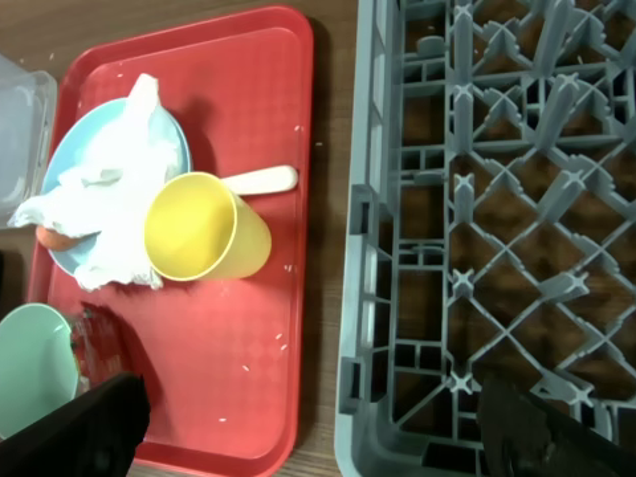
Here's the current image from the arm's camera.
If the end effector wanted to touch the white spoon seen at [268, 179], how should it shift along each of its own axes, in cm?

Left by 3.7 centimetres, down by 3.5 centimetres, forward by 27.7 centimetres.

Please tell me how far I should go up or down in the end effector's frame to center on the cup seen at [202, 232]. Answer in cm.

Down by 7.0 centimetres.

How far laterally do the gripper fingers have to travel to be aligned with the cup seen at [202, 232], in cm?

Left by 8.9 centimetres.

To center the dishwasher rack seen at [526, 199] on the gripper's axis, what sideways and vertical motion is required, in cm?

Right by 14.4 centimetres, down by 2.5 centimetres.

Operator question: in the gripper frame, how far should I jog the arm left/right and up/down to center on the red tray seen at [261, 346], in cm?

Left by 4.1 centimetres, down by 15.5 centimetres.

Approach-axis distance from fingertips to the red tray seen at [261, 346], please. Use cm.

20.9 centimetres.

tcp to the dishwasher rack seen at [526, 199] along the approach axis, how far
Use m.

0.201 metres.

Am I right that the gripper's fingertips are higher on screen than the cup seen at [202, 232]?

No.

